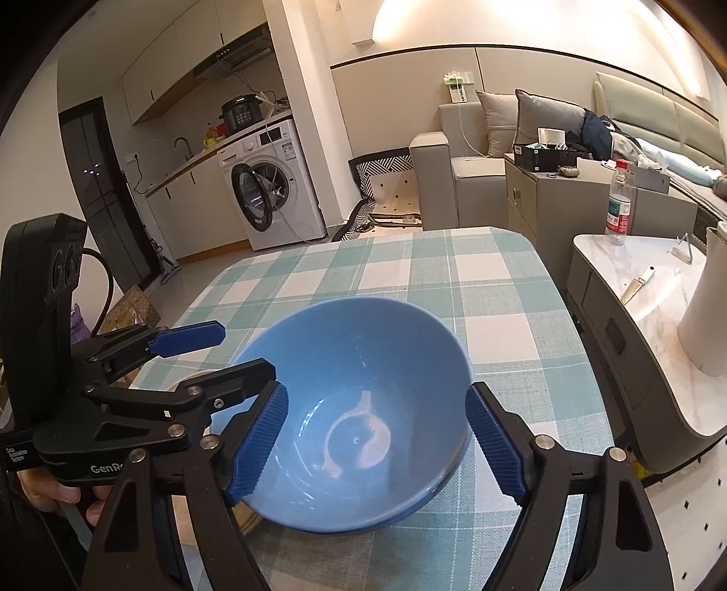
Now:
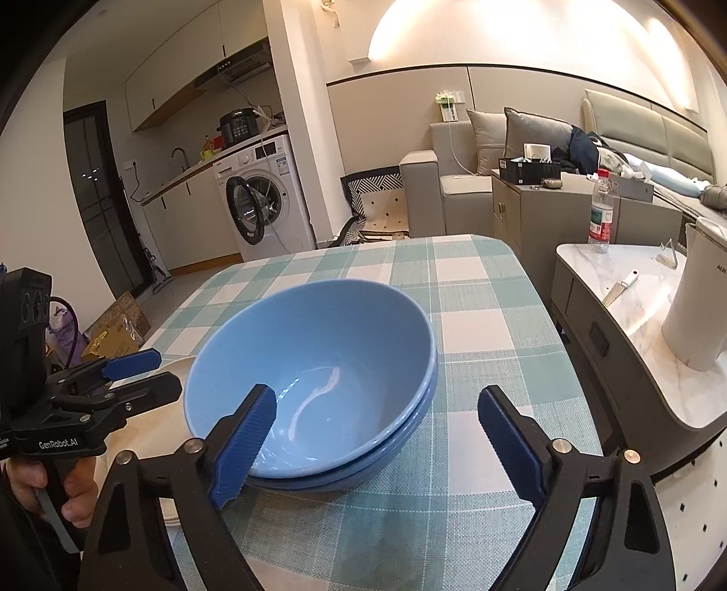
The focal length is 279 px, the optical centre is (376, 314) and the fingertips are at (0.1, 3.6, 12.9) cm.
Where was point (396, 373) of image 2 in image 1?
[427, 395]
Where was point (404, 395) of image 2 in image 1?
[438, 417]
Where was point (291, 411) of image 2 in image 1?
[320, 435]
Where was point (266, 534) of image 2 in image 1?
[299, 552]
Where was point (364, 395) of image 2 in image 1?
[394, 415]
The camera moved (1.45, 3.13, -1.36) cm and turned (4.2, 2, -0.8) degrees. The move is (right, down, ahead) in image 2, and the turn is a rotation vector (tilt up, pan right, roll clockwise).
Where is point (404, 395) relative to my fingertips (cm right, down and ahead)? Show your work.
Match in image 1: (438, 417)
Lens distortion: too large to triangulate
Estimated depth ≈ 18.3 cm
Right of the camera ≈ 1.9 cm
Down from the camera ≈ 5.5 cm
From the fingertips = (right, down, depth) - fingertips = (1.9, 5.5, 18.3) - (0.1, 3.6, 12.9) = (1.8, 1.9, 5.4) cm
If I closed now, would that point be between the fingertips? no
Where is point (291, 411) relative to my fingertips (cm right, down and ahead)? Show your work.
Match in image 1: (320, 435)
Lens distortion: small
With the camera's turn undone = (320, 435) rotated by (-4.2, -2, 0.8) degrees = (306, 460)
Shift in y = 460 - 411 = 49 px
Pixels from centre = 460 - 314 = 146 px
Depth = (focal length · move down - pixels from centre · move ahead) / shift = (279 · 3.13 - 146 · (-1.36)) / 49 = (873.27 - (-198.56)) / 49 = 1071.83 / 49 = 21.9 cm
Right of the camera ≈ -7.3 cm
Down from the camera ≈ 8.2 cm
From the fingertips = (right, down, depth) - fingertips = (-7.3, 8.2, 21.9) - (0.1, 3.6, 12.9) = (-7.4, 4.6, 9.0) cm
If I closed now, would that point be between the fingertips? no
